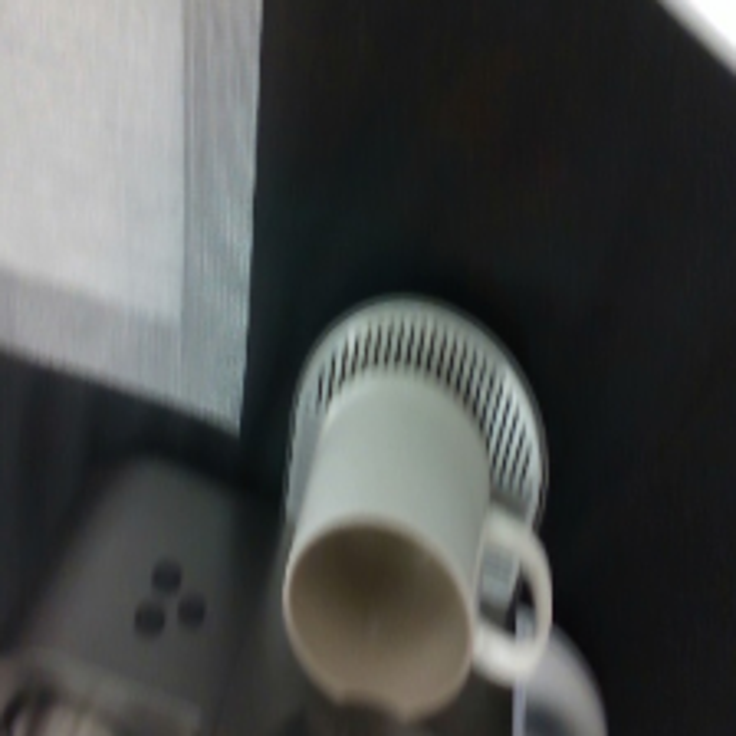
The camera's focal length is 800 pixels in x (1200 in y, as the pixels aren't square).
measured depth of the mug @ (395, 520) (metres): 0.367
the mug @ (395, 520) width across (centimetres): 11.0
